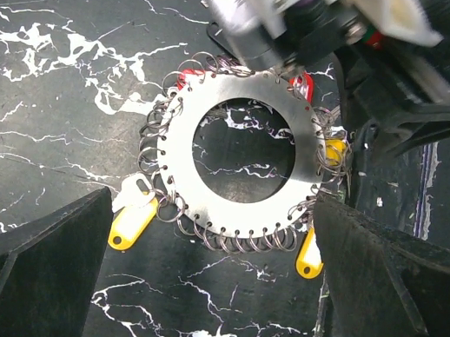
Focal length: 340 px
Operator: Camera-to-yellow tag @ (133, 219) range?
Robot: 10.1 inches
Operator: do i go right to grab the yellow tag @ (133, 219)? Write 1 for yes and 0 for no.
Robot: 0
